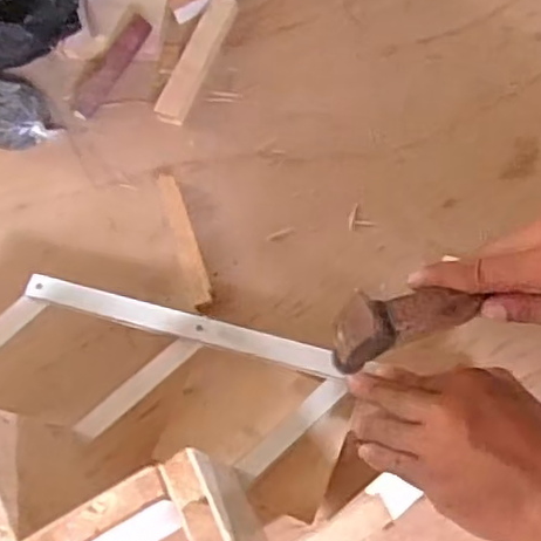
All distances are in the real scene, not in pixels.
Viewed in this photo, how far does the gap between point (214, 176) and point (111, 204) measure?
0.093 metres

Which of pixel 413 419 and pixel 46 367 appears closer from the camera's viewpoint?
pixel 413 419

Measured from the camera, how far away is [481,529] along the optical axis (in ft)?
1.392

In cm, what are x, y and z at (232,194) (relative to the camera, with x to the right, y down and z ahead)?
(-3.3, -6.7, 63.3)

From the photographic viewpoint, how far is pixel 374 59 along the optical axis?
25.73 inches

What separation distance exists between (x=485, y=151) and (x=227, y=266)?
0.797 ft

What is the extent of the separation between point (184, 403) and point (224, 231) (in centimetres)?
14.6

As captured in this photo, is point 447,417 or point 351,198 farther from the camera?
point 351,198

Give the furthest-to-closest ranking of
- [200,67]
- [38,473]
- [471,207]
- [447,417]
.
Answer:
1. [200,67]
2. [471,207]
3. [38,473]
4. [447,417]

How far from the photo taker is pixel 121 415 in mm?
555

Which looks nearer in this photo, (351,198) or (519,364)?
(519,364)

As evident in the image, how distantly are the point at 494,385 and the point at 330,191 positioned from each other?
24.2 cm

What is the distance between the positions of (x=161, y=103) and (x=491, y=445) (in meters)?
0.413

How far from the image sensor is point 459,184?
60.4 cm

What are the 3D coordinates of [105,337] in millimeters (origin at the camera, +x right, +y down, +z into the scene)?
(-128, 51, 593)

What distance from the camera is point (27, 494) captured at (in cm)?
52.2

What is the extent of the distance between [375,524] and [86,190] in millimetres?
407

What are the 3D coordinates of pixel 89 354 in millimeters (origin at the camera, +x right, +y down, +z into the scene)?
(-141, 63, 595)

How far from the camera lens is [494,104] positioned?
2.023 feet

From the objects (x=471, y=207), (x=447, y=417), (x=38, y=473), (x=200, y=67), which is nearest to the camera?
(x=447, y=417)

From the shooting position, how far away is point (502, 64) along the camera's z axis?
24.97 inches

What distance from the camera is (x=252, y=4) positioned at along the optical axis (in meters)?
0.688

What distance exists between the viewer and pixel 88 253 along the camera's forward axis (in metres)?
0.640
